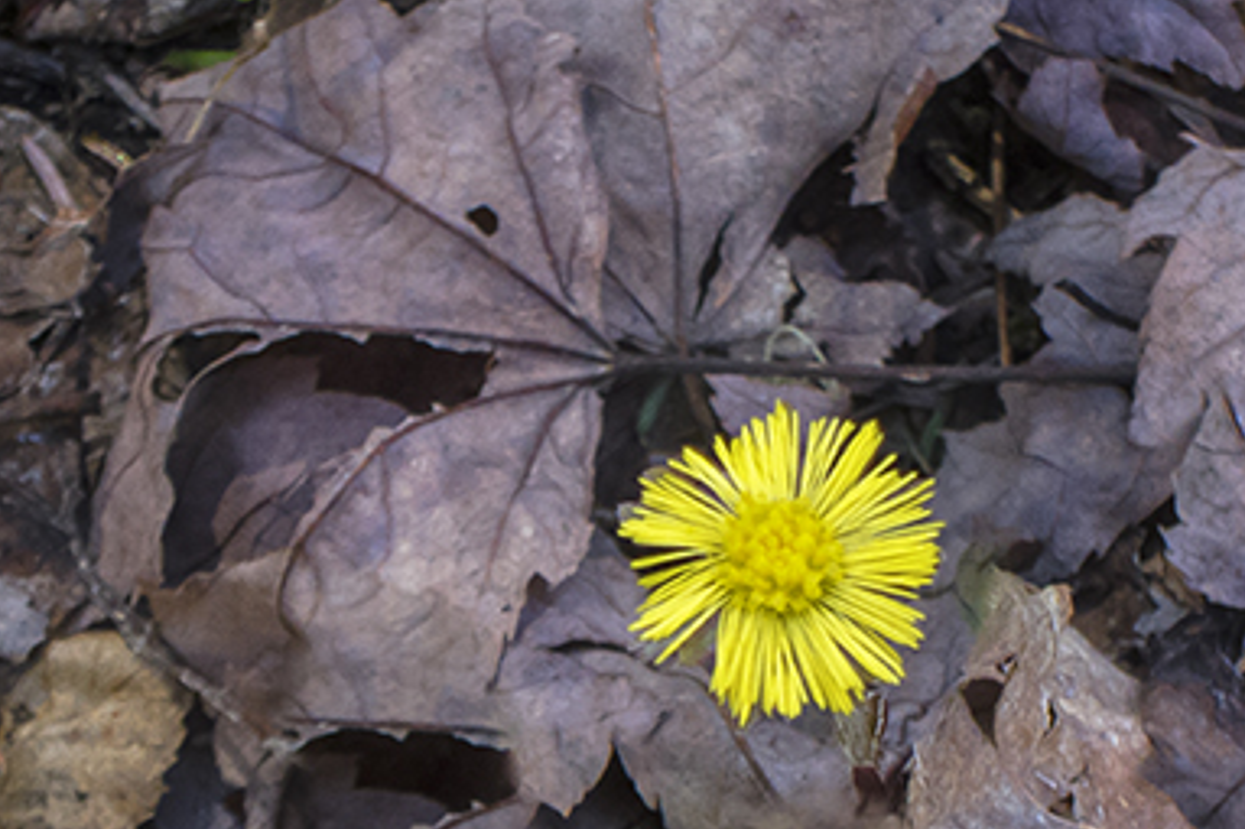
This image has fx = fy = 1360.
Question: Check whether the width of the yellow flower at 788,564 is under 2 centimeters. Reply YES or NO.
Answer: NO

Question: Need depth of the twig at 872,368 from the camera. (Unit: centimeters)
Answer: ~13.5 centimeters

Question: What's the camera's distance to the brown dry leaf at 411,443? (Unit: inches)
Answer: ~5.1 inches

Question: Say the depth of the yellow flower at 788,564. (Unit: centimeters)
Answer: ~12.9 centimeters

